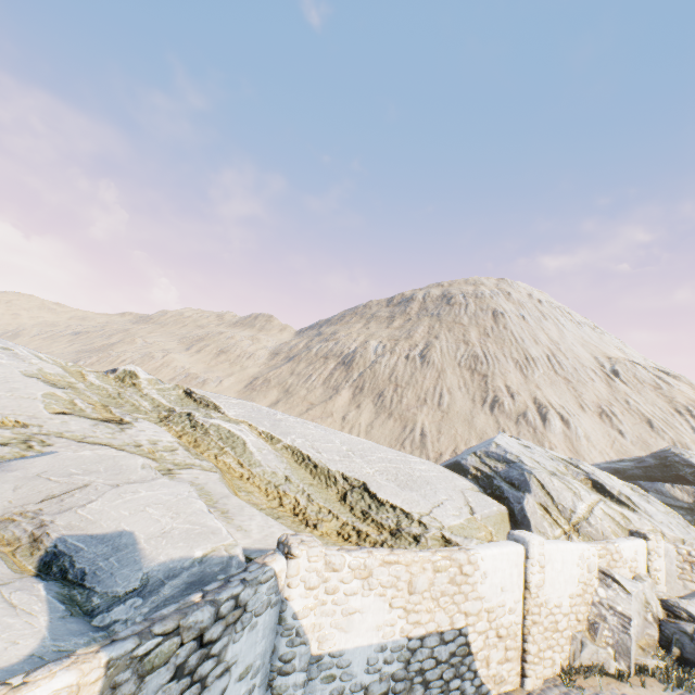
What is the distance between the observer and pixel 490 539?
12070 mm

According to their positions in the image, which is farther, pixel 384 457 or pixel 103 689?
pixel 384 457

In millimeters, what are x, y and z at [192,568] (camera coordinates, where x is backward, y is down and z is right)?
(-5281, 3359, -2352)

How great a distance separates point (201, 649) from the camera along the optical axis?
422 centimetres

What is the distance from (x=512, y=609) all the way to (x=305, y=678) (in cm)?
537

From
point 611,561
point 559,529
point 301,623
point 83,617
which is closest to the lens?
point 83,617

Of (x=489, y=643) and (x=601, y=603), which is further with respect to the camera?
(x=601, y=603)

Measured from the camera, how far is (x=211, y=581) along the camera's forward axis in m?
5.21

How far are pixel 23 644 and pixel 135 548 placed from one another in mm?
1544

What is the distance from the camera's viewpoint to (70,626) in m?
4.11

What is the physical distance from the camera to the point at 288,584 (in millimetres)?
5742

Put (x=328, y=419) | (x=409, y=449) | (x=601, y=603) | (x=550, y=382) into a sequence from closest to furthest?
1. (x=601, y=603)
2. (x=409, y=449)
3. (x=328, y=419)
4. (x=550, y=382)

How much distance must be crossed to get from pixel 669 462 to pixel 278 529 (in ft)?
93.4

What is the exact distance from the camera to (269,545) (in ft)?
24.8

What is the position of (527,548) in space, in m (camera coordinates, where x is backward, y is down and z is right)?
(-8.73, 5.06, 4.52)

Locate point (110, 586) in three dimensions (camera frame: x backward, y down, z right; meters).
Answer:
(-4.71, 3.25, -3.22)

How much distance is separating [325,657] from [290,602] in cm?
134

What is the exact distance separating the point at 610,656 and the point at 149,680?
38.7ft

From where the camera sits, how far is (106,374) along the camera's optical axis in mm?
13492

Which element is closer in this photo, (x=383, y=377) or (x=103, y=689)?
(x=103, y=689)

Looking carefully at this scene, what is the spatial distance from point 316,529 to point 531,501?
8433 mm

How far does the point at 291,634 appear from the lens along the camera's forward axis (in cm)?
566

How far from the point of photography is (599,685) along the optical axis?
27.8 feet
